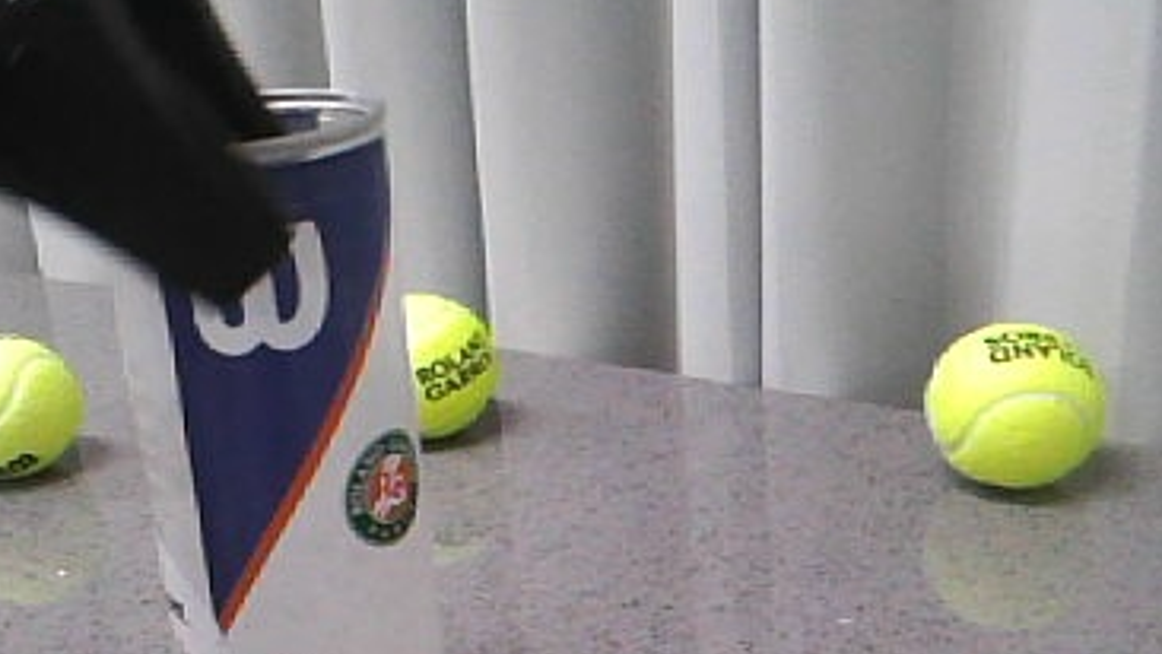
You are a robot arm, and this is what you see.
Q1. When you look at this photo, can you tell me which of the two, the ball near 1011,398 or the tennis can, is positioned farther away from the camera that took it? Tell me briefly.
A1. The ball lies farther out.

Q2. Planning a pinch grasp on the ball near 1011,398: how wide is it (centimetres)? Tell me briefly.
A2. 6.6 centimeters

